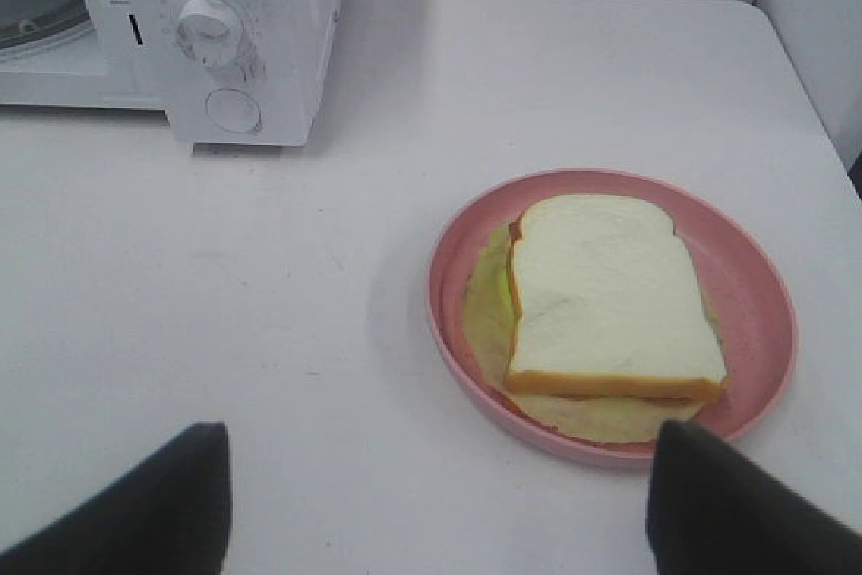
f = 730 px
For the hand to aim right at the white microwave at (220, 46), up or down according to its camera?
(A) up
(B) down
A
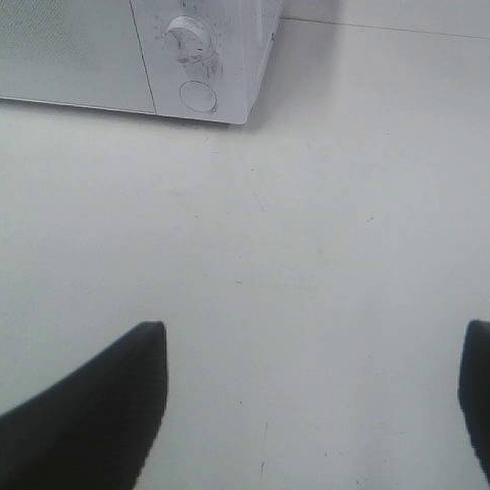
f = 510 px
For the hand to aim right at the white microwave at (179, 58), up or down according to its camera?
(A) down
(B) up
B
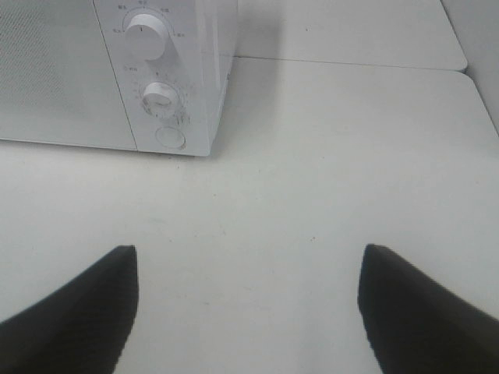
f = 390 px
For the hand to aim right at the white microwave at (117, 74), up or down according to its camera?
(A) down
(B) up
B
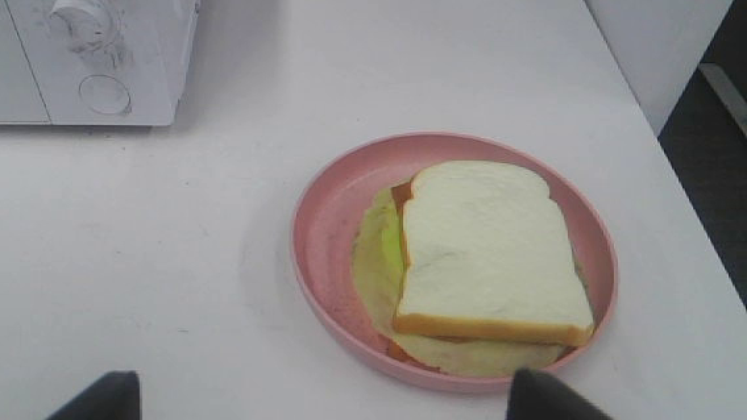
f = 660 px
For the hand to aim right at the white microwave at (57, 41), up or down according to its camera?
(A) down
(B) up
B
